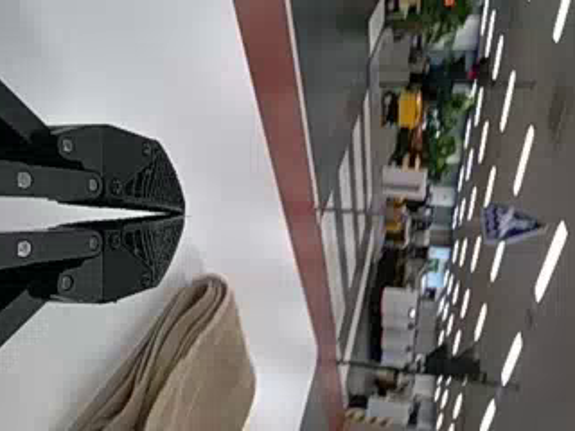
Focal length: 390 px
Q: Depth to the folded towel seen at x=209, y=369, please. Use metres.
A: 0.373 metres.
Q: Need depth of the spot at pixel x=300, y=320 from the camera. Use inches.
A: 30.5 inches.
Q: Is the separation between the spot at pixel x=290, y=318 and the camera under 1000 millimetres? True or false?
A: True.
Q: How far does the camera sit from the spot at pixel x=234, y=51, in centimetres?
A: 44.2 centimetres.
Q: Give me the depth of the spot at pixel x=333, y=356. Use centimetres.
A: 527.6 centimetres.
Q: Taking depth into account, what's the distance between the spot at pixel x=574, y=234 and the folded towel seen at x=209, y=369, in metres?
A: 5.046 metres.
